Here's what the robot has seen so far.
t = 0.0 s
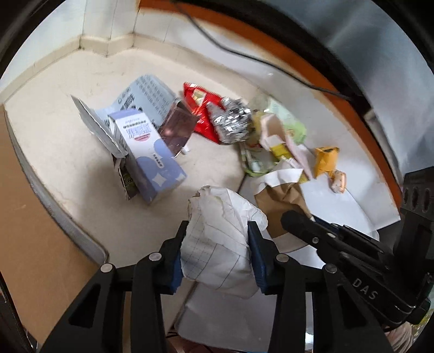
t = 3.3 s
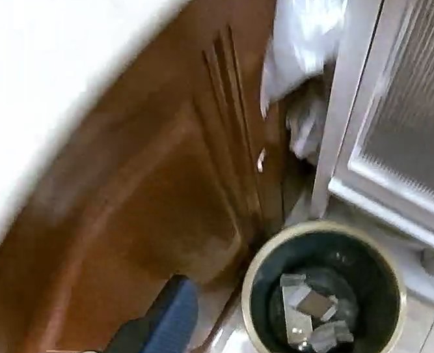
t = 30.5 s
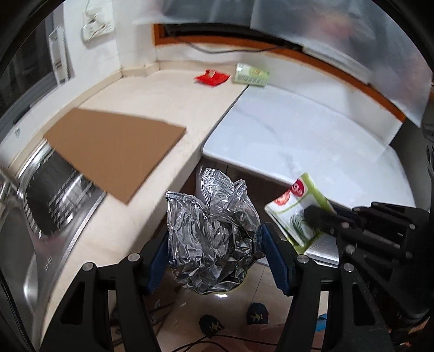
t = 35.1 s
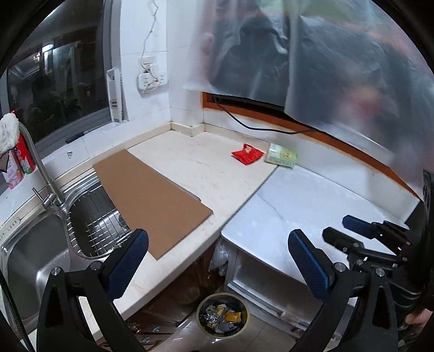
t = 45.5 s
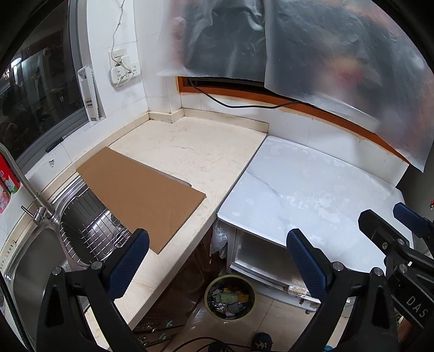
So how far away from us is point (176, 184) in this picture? roughly 39.3 centimeters
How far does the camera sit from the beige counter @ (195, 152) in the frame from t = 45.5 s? roughly 50.5 centimeters
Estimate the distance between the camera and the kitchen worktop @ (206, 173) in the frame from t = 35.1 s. roughly 50.3 centimeters
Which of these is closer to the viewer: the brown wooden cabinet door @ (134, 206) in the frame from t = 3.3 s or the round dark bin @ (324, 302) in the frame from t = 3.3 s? the brown wooden cabinet door
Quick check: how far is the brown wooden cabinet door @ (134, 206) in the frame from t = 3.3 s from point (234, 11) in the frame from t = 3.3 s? roughly 11.7 centimeters
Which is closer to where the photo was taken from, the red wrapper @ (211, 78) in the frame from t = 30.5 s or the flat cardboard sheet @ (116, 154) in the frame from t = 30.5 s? the flat cardboard sheet
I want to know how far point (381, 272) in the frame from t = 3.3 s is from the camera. roughly 55.7 centimeters
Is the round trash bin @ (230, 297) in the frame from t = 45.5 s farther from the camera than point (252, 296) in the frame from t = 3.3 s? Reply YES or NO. YES
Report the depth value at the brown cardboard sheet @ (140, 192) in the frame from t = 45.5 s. roughly 38.1 centimeters
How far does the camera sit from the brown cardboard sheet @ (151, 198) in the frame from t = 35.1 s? roughly 40.4 centimeters
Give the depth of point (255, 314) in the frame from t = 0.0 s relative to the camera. roughly 14.8 centimeters
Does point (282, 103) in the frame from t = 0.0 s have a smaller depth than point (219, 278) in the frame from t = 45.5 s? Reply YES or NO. YES
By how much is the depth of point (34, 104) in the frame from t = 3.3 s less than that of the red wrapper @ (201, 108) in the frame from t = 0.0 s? 11.5 centimeters
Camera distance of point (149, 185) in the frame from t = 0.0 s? roughly 12.8 centimeters
